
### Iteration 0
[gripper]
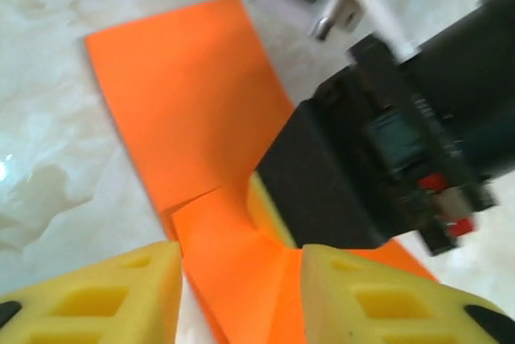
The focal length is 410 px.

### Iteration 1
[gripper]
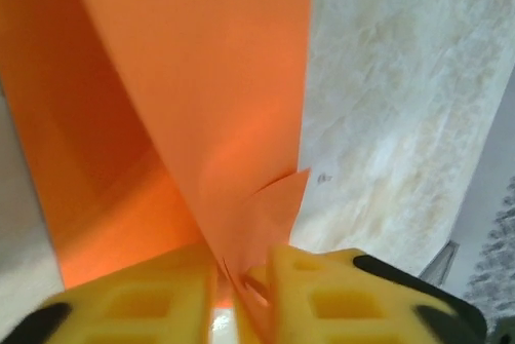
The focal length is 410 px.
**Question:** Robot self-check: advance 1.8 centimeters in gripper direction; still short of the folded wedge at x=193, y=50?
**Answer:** Yes

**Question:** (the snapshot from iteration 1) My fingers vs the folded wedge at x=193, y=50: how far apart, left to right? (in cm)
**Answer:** left: 1.3

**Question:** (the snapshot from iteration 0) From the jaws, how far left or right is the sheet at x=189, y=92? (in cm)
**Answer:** left: 2.9

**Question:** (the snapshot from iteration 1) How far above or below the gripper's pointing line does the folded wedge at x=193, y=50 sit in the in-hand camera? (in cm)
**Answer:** up: 4.1

